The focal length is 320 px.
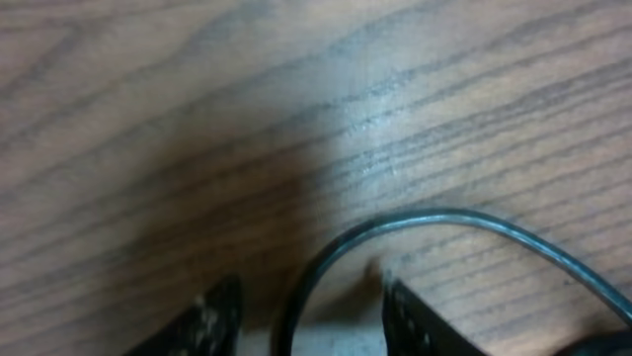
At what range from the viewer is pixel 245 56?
9.5cm

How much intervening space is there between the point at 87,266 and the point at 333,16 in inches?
4.15

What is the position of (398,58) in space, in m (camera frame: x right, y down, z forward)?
(0.025, -0.037, 0.097)

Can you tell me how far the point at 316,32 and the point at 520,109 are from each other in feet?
0.225

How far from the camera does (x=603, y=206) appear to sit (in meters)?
0.105

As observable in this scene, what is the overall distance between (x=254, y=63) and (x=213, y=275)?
6.5cm

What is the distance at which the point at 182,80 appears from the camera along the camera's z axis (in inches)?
3.71

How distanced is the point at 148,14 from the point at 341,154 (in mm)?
70

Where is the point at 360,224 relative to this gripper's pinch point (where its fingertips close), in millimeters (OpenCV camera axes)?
(15, -19, 5)

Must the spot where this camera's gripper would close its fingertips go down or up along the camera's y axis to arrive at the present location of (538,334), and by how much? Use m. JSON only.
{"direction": "down", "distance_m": 0.018}

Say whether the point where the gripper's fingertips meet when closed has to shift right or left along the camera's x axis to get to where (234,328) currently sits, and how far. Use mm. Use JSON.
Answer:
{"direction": "left", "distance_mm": 21}

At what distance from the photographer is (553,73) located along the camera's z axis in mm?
101

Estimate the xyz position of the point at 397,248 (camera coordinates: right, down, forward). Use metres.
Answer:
(0.025, 0.022, 0.101)

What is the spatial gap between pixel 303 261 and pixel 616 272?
10.5cm

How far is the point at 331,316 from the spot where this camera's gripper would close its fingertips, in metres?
0.013

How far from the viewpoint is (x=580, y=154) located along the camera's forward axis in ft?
0.338

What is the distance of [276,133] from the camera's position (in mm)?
97

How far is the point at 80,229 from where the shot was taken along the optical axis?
0.095 m

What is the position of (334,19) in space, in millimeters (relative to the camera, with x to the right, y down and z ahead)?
(5, -48, 96)

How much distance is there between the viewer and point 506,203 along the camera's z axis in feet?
0.336

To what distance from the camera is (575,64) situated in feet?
0.331

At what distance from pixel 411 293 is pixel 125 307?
0.084m
